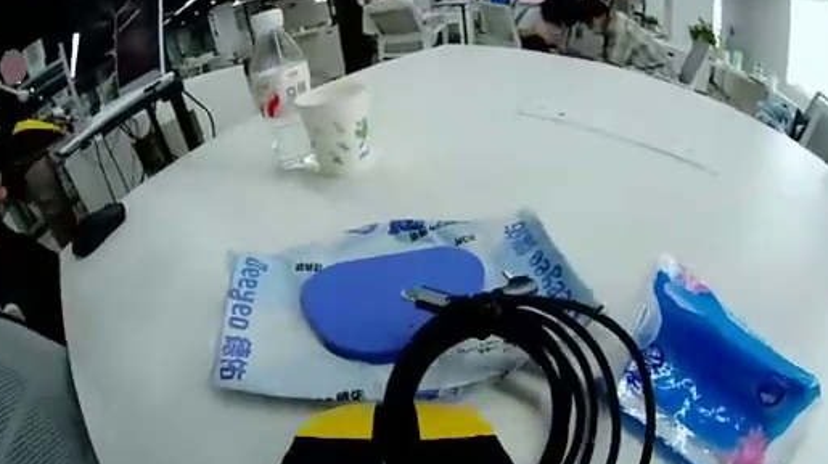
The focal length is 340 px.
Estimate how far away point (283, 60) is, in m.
0.291
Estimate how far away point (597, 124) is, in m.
0.375
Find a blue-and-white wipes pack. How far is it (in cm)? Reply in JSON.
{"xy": [270, 355], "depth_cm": 17.3}
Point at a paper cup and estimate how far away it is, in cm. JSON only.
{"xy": [335, 109], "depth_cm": 28.2}
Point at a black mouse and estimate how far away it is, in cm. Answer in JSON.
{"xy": [103, 222], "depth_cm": 33.0}
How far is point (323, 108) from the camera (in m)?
0.278
